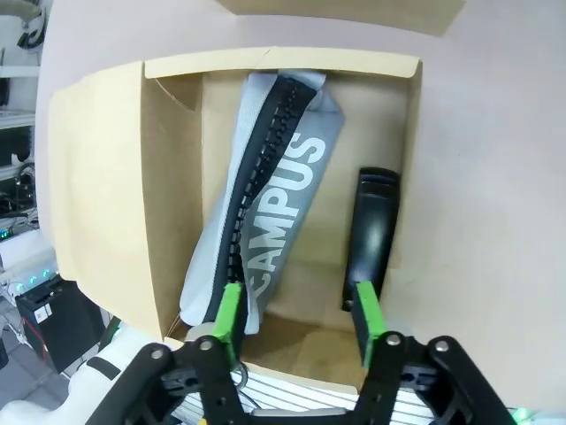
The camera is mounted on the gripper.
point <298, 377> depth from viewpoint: 23.4 centimetres
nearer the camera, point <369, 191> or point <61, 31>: Point <369, 191>
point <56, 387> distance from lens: 242.8 centimetres
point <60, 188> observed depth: 29.9 centimetres
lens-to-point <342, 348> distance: 27.1 centimetres
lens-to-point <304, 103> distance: 19.2 centimetres
